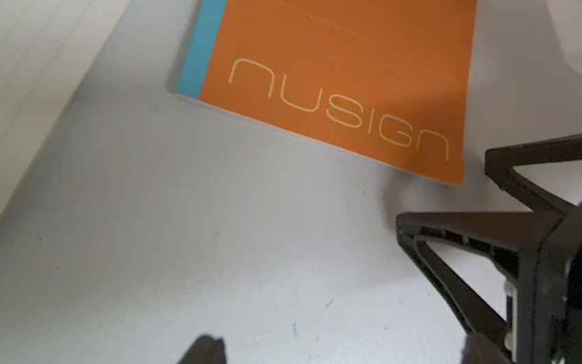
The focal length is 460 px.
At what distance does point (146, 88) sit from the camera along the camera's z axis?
0.626 ft

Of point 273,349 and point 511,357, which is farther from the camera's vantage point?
point 273,349

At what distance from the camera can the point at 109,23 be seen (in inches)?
7.35

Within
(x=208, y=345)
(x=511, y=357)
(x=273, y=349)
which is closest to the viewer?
(x=208, y=345)

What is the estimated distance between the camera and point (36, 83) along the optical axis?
178mm

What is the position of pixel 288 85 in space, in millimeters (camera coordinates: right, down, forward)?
(-1, -43, 212)

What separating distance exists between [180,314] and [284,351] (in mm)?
46

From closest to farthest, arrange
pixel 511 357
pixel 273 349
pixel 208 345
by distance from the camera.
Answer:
pixel 208 345 < pixel 511 357 < pixel 273 349

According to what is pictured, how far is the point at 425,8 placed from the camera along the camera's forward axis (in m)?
0.244

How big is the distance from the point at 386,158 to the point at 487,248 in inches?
2.69

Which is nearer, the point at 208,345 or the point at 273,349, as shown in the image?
the point at 208,345

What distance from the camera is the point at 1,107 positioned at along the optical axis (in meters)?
0.174

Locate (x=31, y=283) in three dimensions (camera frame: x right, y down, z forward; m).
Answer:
(-0.087, 0.030, 0.176)

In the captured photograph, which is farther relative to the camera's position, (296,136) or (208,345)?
(296,136)

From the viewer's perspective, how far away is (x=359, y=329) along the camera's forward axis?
21.8 centimetres

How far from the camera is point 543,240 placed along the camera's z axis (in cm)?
15.3

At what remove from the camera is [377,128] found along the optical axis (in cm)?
22.7

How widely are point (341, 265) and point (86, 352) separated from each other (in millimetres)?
102

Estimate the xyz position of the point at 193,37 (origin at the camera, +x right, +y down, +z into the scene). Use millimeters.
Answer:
(-41, -59, 198)

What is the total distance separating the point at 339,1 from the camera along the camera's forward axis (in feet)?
0.736

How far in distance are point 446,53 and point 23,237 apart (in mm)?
210

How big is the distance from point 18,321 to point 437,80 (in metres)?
0.206

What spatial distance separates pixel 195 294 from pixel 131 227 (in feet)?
0.113
